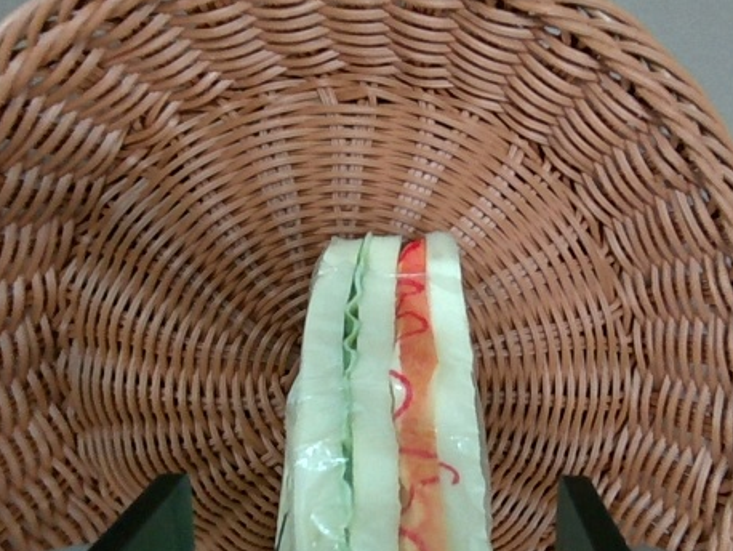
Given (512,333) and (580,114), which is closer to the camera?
(580,114)

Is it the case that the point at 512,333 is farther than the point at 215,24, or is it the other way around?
the point at 512,333

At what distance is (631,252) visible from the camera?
219 mm

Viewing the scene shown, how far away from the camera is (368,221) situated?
232 millimetres

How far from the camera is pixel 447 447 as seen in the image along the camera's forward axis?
0.164 m

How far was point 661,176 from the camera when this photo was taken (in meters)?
0.191

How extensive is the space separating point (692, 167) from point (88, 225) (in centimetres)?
21.0

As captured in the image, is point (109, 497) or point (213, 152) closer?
point (213, 152)

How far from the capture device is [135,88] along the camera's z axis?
0.212 metres

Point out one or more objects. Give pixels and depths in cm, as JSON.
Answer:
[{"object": "sandwich", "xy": [388, 423], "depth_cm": 16.8}]

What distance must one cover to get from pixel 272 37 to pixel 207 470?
15.9cm

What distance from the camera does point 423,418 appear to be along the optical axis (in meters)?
0.169

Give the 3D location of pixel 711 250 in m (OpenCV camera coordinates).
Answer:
(0.112, -0.008, 0.191)

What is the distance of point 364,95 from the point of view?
0.224 m

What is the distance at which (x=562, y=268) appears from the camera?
0.228 meters

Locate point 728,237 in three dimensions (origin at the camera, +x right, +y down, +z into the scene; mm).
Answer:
(112, -12, 182)

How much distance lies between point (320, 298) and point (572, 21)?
4.41 inches

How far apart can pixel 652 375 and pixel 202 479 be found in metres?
0.176
